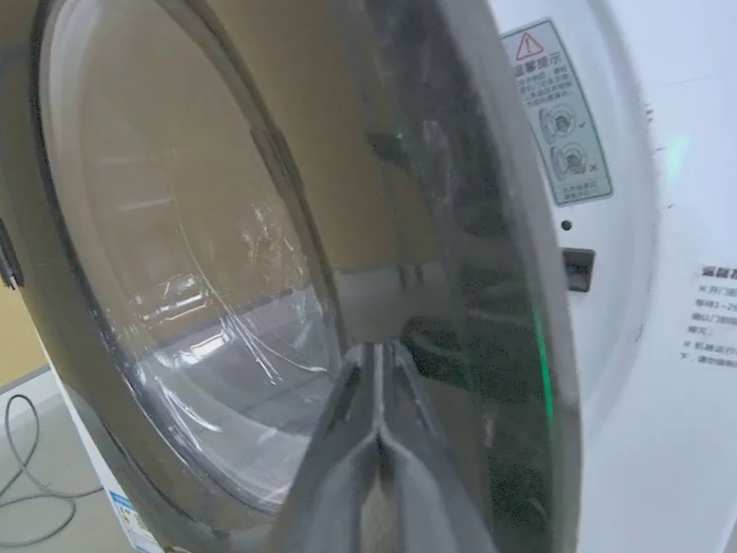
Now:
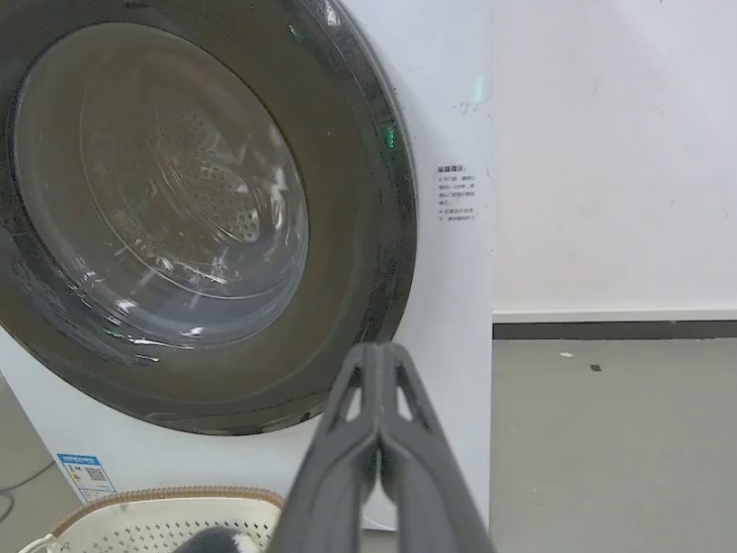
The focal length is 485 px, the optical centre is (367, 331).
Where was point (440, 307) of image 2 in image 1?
[636, 487]
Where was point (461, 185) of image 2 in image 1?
out of view
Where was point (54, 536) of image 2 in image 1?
out of view
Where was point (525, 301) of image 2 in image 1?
hidden
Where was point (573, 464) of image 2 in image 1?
out of view
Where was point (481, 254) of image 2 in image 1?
out of view
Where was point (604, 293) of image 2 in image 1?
out of view
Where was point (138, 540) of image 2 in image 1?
out of view
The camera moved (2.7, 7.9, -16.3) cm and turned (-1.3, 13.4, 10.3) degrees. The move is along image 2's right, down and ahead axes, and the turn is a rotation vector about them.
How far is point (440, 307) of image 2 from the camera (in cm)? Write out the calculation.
In image 1: (636, 487)
Lens distortion: small
Without the rotation = (636, 487) rotated by (1.3, -13.4, -10.3) degrees = (521, 425)
Shift in y = 425 - 307 = 118 px
Pixels from centre = 425 - 331 = 94 px
Depth = (focal length * move down - pixels from centre * move ahead) / shift = (485 * 7.9 - 94 * (-16.3)) / 118 = (3831.5 - (-1532.2)) / 118 = 5363.7 / 118 = 45.5 cm
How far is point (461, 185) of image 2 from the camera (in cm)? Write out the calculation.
In image 1: out of view, so can't triangulate
Estimated depth: about 38.9 cm
